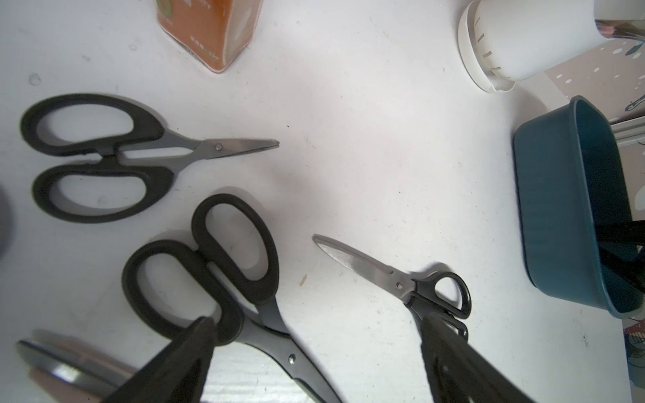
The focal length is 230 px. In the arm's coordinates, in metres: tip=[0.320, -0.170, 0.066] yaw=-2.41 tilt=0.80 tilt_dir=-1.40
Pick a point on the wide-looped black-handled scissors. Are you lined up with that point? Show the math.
Wide-looped black-handled scissors: at (267, 334)
Spot straight below the gripper: (278, 298)
Gap right in the image ≈ -0.006 m
Gap up in the image ≈ -0.019 m
Image right, in the arm's axes = (cos(yaw), sin(yaw)) = (cos(-2.41), sin(-2.41)) = (-0.744, -0.668)
Image up, in the arm's axes = (-sin(yaw), cos(yaw)) = (0.668, -0.744)
Move = gap right × image right + gap up × image up = -0.006 × (-0.744, -0.668) + (-0.019) × (0.668, -0.744) = (-0.008, 0.018) m
Target = tip + move = (0.320, -0.170) + (-0.008, 0.018) = (0.312, -0.152) m
Length of the move = √((-0.008)² + 0.018²) = 0.01970 m
Lined up (within 0.02 m)? 0.01970 < 0.02, so yes
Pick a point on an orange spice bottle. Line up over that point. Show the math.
Orange spice bottle: at (211, 26)
Spot straight below the gripper: (278, 298)
Gap right in the image ≈ -0.050 m
Gap up in the image ≈ 0.132 m
Image right, in the arm's axes = (cos(yaw), sin(yaw)) = (cos(-2.41), sin(-2.41)) = (-0.744, -0.668)
Image up, in the arm's axes = (-sin(yaw), cos(yaw)) = (0.668, -0.744)
Move = gap right × image right + gap up × image up = -0.050 × (-0.744, -0.668) + 0.132 × (0.668, -0.744) = (0.125, -0.065) m
Target = tip + move = (0.320, -0.170) + (0.125, -0.065) = (0.445, -0.235) m
Length of the move = √(0.125² + (-0.065)²) = 0.141 m
Already lined up (within 0.02 m)? 0.141 ≥ 0.02, so no
